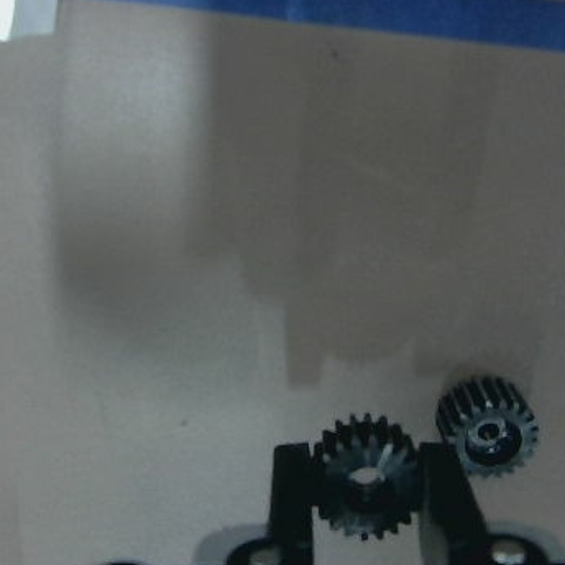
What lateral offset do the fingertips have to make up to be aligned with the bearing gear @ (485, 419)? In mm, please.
28 mm right.
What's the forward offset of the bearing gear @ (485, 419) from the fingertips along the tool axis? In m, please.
0.014 m.
